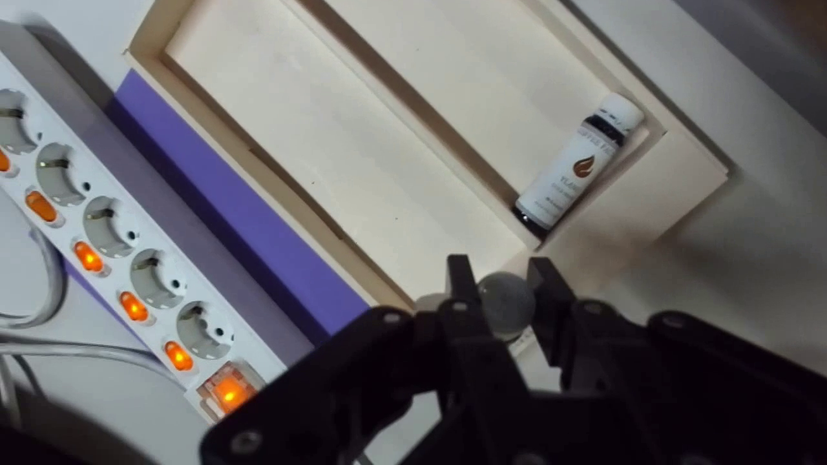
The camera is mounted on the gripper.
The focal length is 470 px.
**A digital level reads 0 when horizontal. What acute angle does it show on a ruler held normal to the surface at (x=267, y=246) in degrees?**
90 degrees.

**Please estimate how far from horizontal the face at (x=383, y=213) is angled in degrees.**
1 degree.

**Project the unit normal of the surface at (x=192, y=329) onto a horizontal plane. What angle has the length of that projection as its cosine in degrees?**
34 degrees.

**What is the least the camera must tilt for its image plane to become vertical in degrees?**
73 degrees.

